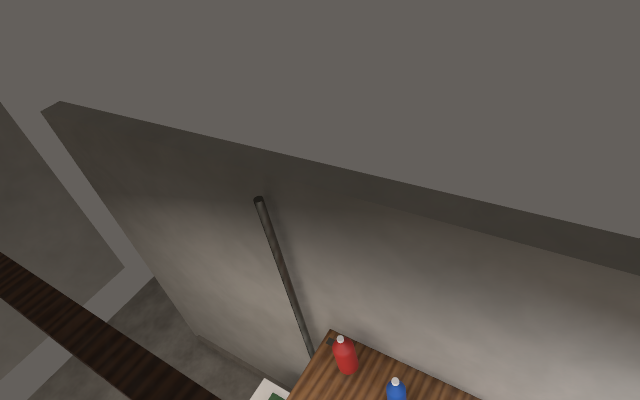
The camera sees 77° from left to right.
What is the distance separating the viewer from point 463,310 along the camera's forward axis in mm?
1535

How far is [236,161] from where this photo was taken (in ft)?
5.732

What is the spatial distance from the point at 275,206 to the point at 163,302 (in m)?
3.541

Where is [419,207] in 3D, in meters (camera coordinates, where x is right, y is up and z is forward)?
(0.336, -0.025, 1.359)

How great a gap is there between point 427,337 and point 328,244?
61.7 centimetres

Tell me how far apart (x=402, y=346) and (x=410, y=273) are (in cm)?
60.8

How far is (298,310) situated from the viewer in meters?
2.206

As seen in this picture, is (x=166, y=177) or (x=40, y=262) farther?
(x=40, y=262)

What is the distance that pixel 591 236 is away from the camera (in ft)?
3.805

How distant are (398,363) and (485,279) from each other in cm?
94.6

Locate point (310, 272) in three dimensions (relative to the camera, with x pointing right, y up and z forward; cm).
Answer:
(-4.7, -36.0, 199.4)

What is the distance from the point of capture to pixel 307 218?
5.568 feet

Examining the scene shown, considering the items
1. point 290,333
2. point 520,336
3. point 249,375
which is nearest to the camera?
point 520,336

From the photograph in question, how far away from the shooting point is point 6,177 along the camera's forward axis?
3.849m

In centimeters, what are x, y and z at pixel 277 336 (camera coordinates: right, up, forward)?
(-30.5, -98.1, 288.8)

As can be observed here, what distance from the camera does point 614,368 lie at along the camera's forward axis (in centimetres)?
130.8

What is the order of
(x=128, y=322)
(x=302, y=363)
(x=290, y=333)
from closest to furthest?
(x=290, y=333) < (x=302, y=363) < (x=128, y=322)

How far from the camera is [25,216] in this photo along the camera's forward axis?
13.367 ft

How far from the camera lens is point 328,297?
206.5 centimetres

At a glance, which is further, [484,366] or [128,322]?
[128,322]

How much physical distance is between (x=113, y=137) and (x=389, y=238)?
163.1 cm

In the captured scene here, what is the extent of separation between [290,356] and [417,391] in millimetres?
1288

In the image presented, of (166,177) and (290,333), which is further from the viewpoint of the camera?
(290,333)
